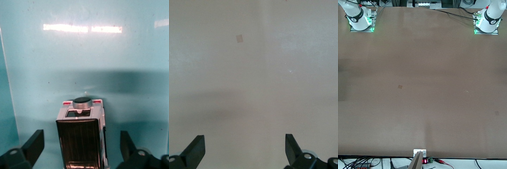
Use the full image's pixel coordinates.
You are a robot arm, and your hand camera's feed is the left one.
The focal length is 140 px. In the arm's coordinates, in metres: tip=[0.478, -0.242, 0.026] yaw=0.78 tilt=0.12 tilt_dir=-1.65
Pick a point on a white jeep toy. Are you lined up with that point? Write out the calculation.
White jeep toy: pixel (82, 139)
Where the gripper would land: (83, 134)
Gap right in the picture ≈ 0.004 m
Gap up in the picture ≈ 0.010 m, after correcting for the viewing angle (in raw pixels, the point is below the landing spot)
Picture right, in the arm's axes = (cos(yaw), sin(yaw)) = (cos(0.78), sin(0.78)) = (0.711, 0.703)
Picture up, in the arm's axes = (-sin(yaw), cos(yaw)) = (-0.703, 0.711)
Move = gap right · picture right + gap up · picture up = 0.004 · (0.711, 0.703) + 0.010 · (-0.703, 0.711) = (-0.004, 0.010) m
New position = tip + move = (0.478, -0.242) + (-0.004, 0.010) = (0.474, -0.232) m
Length of the move = √((-0.004)² + 0.010²) = 0.011 m
Lined up (within 0.02 m)? 0.011 < 0.02, so yes
